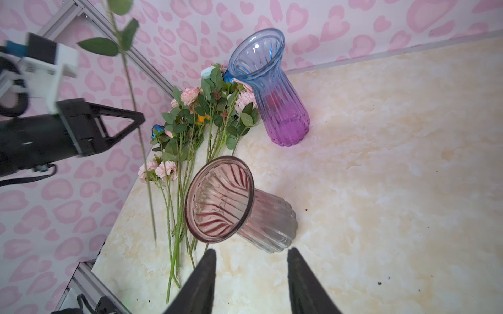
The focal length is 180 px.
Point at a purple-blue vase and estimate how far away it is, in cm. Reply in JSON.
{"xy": [255, 59], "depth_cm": 31.8}
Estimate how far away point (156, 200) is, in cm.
58.0
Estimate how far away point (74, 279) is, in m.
0.598
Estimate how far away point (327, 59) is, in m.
0.510
